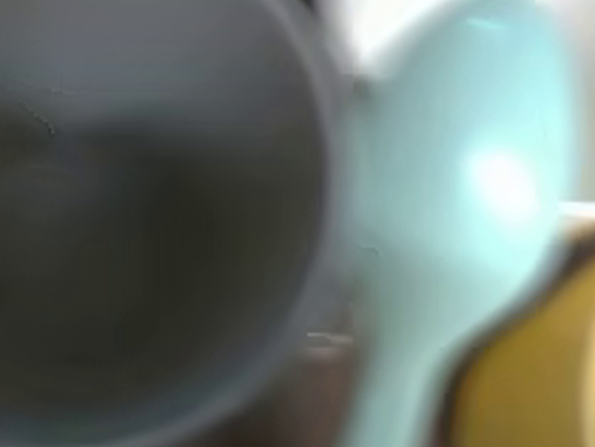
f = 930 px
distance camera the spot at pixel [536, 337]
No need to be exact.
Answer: 15 cm
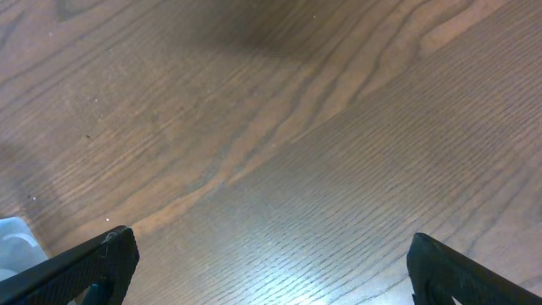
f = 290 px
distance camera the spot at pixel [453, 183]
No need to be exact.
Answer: 27 cm
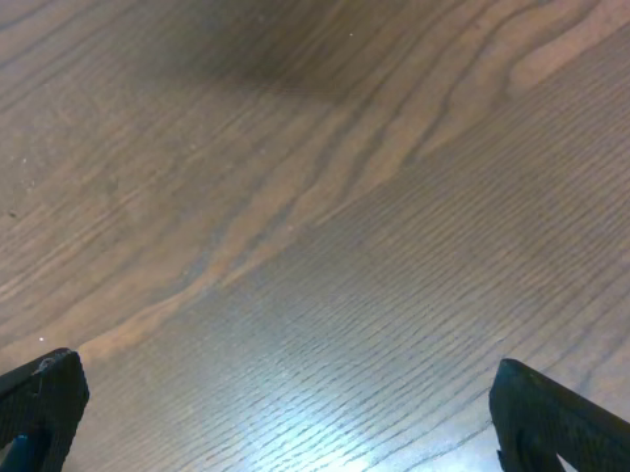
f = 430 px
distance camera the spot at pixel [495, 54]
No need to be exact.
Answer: 28 cm
